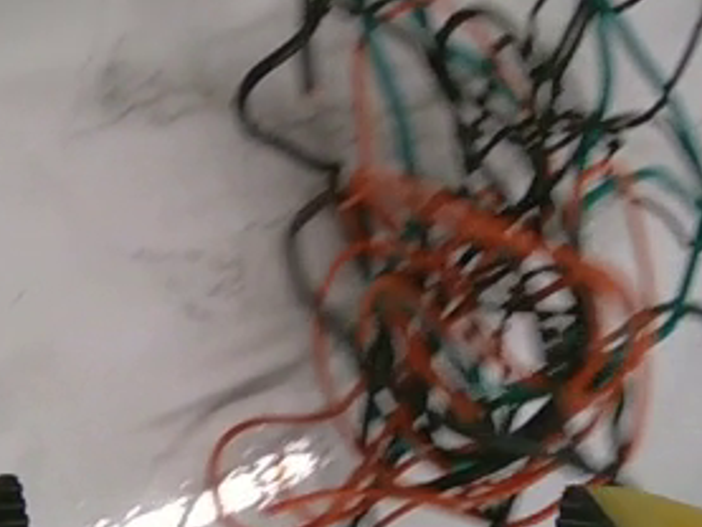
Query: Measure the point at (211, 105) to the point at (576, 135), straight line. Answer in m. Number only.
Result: 0.112
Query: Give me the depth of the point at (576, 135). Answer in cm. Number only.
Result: 27.7
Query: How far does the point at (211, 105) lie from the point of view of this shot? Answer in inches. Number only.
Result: 8.4
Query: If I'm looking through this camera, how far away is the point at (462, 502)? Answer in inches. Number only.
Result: 10.0
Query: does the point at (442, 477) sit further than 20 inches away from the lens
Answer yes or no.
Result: no
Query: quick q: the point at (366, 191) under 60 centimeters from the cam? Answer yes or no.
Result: yes
